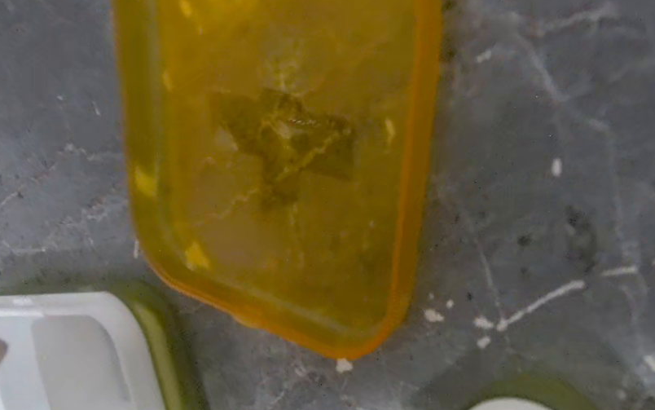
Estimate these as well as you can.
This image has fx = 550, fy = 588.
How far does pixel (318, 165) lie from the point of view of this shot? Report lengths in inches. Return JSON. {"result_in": 4.5}
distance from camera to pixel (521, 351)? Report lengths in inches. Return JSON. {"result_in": 3.8}
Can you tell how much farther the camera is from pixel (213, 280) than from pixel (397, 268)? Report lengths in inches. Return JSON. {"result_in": 1.4}
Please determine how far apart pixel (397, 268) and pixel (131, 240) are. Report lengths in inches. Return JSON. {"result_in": 3.5}
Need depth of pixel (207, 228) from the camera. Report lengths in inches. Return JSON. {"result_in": 5.4}
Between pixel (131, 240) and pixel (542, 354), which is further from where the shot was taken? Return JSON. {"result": "pixel (131, 240)"}
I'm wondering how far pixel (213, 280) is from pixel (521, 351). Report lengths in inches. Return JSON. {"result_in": 3.0}
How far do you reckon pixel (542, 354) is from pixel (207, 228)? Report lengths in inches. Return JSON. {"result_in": 3.2}
